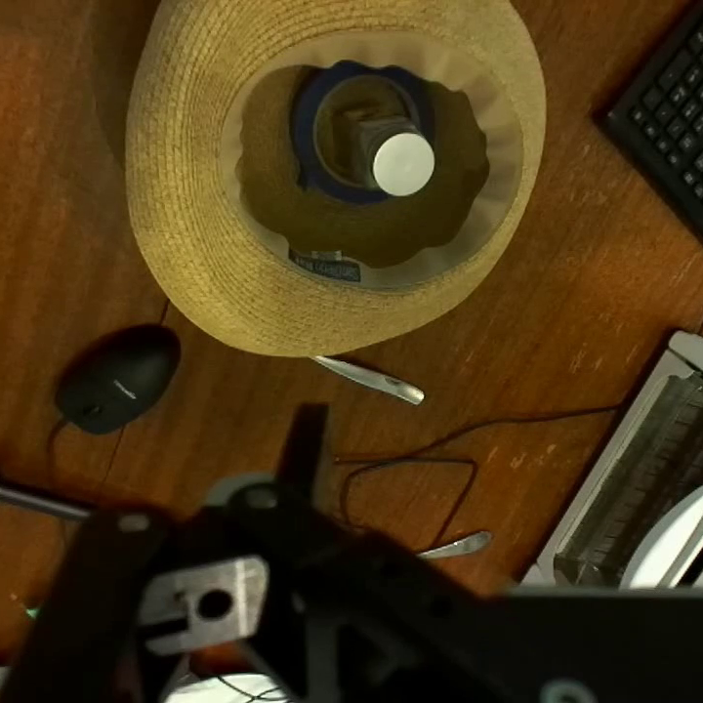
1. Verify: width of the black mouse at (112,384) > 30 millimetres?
yes
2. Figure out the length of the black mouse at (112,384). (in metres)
It measures roughly 0.107 metres.
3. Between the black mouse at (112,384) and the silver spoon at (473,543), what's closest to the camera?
The black mouse is closer to the camera.
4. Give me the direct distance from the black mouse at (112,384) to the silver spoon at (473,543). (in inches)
Roughly 16.8 inches.
